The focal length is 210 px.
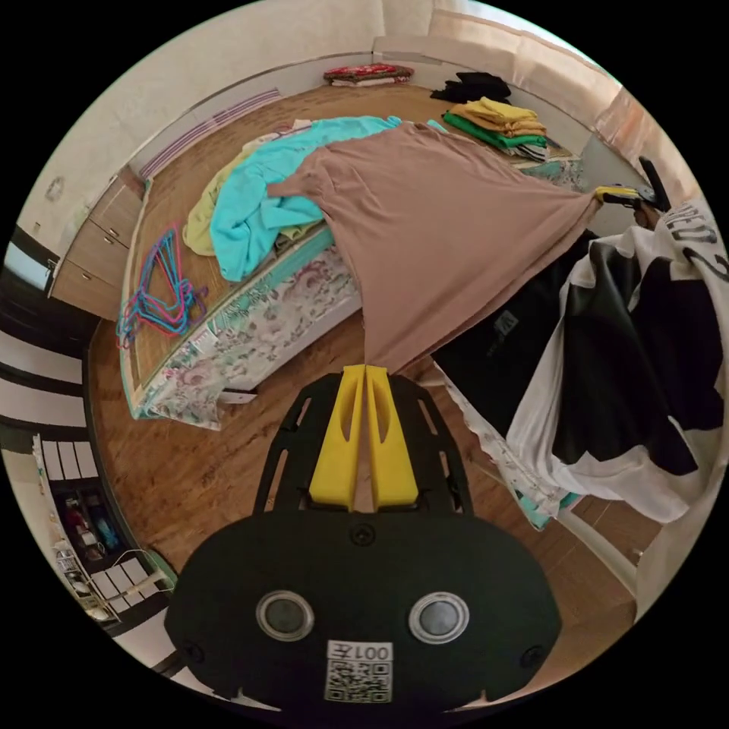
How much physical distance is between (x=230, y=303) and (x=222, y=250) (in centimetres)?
10.6

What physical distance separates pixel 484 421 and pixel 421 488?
32.3 centimetres

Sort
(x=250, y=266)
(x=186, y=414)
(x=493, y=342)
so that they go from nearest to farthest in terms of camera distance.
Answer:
(x=493, y=342) → (x=250, y=266) → (x=186, y=414)

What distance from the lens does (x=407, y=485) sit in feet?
0.21

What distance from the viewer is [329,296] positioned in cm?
56.9

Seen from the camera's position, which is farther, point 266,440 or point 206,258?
point 266,440

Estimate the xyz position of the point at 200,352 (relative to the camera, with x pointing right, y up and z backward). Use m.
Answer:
(-0.363, 0.038, -0.383)

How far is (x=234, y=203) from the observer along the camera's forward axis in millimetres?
371

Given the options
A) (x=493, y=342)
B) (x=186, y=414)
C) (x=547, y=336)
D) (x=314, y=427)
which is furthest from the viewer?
(x=186, y=414)

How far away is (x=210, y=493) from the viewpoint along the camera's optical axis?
88.0 centimetres

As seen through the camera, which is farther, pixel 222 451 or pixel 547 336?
pixel 222 451

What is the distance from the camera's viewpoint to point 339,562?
1.54 inches

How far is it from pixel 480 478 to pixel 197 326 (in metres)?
1.10

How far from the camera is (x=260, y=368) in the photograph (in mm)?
607

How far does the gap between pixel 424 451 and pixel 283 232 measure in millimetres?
437

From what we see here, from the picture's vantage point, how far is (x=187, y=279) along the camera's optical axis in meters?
0.39

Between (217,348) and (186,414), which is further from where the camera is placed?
(186,414)

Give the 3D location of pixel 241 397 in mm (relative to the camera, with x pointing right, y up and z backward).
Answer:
(-545, -118, -824)

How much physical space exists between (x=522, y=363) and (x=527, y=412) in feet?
0.22

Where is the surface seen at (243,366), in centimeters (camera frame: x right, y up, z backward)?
(-34.4, 1.0, -53.6)

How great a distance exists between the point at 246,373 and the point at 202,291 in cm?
26.7

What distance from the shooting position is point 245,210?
35.3 centimetres

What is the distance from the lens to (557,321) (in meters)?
0.19
